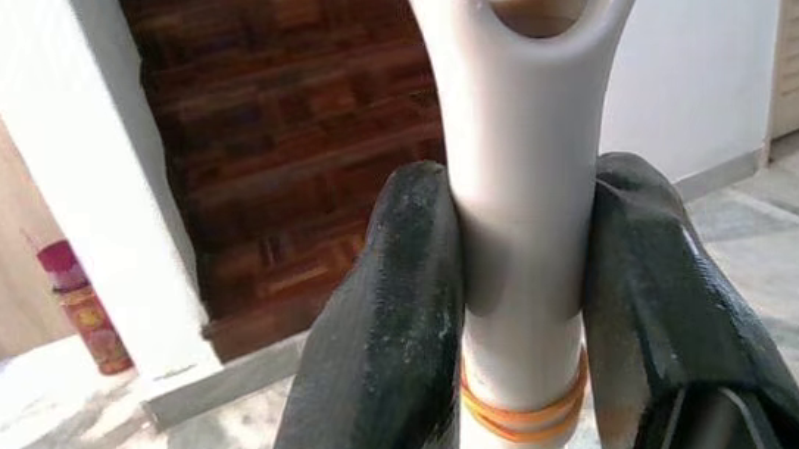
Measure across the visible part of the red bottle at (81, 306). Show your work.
Actual size ≈ 27.6 cm
Opposite edges: (49, 245), (116, 373)
Apparent size = √((116 − 49)² + (373 − 245)²) = 144 px
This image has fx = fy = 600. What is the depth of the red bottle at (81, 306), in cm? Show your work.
Distance from the camera = focal length × actual size ÷ apparent size = 600 × 27.6 ÷ 144 = 115.0 cm
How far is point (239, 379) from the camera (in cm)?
102.4
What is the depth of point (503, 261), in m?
0.082
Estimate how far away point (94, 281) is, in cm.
87.4
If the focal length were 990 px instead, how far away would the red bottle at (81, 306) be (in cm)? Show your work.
Distance from the camera = focal length × actual size ÷ apparent size = 990 × 27.6 ÷ 144 = 189.8 cm
